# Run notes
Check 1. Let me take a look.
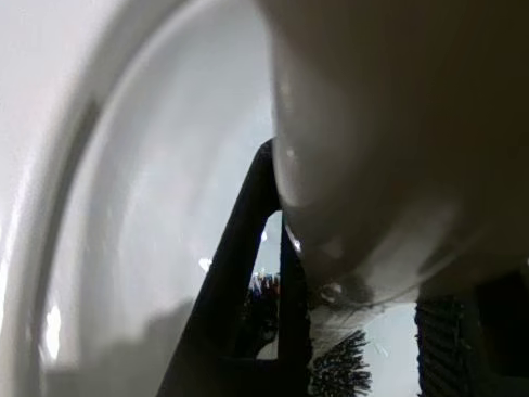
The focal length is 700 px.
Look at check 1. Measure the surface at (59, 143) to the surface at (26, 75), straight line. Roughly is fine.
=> 1 in
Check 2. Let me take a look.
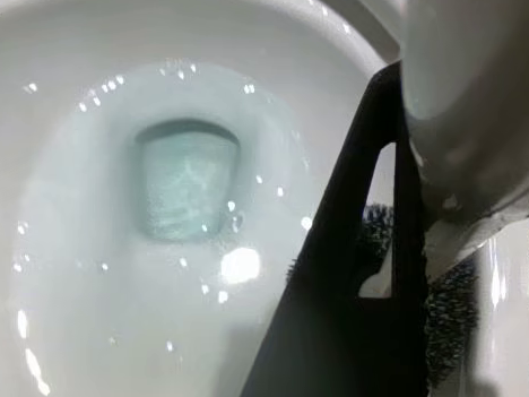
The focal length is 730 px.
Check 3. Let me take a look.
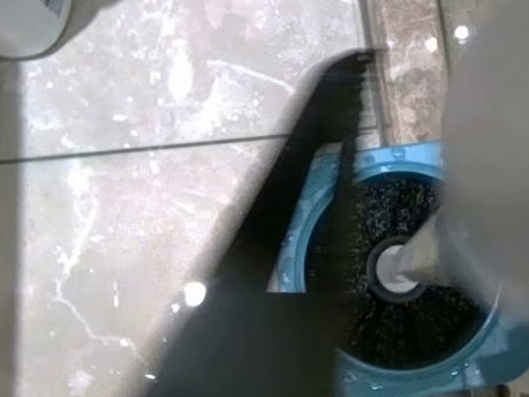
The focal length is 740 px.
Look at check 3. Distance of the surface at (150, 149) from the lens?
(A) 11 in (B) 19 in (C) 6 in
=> (B)
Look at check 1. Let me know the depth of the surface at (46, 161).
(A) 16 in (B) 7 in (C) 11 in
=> (C)
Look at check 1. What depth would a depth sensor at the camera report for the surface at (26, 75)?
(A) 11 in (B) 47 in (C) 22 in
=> (A)
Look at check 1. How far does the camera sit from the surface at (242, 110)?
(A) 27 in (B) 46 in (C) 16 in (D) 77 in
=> (C)
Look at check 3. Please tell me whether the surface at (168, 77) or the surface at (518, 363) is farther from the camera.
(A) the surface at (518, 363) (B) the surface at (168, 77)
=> (B)
